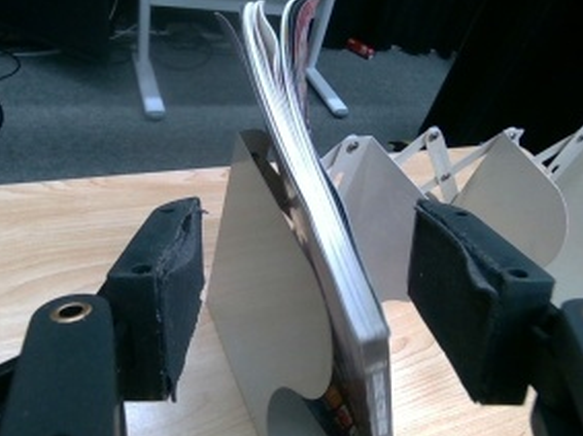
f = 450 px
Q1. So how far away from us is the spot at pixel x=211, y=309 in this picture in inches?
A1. 14.0in.

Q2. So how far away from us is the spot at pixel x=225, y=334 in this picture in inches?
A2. 13.0in.

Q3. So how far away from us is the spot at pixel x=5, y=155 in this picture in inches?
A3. 49.0in.

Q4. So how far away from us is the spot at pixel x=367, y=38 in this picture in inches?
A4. 92.9in.

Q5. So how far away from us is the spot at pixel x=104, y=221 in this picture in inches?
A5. 15.5in.

